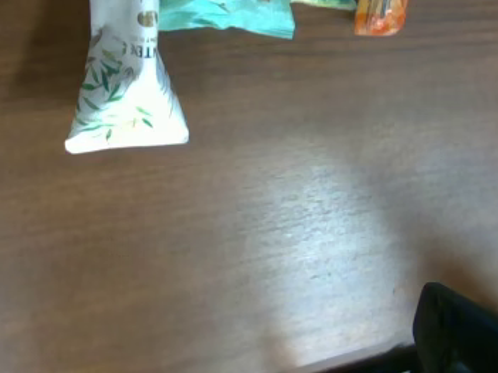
distance left right from fingers to the tube at column 126, row 20, in metres? Tell me briefly.
Looks like 0.032 m left.
What distance along the pointing axis separates the jaws from the tube at column 126, row 20, in metres? Tell me briefly.
Approx. 0.168 m.
Find the gripper-frame vertical offset from the pointing axis to the tube at column 126, row 20. Give it in metres. Answer in a sentence.
That's 0.028 m up, gripper frame.
